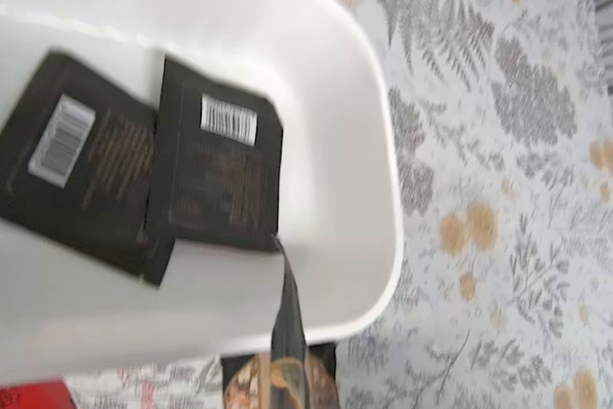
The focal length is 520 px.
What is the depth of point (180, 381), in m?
0.25
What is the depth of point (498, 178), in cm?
44.2
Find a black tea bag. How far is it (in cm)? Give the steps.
Position in the image: (217, 161)
Edges: (211, 242), (227, 85)
Apparent size = sqrt((227 - 211)^2 + (242 - 85)^2) = 158 px
Physical size ≈ 8.1 cm
Depth = focal length * physical size / apparent size = 520 * 8.1 / 158 = 26.7 cm
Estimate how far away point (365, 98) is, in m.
0.28
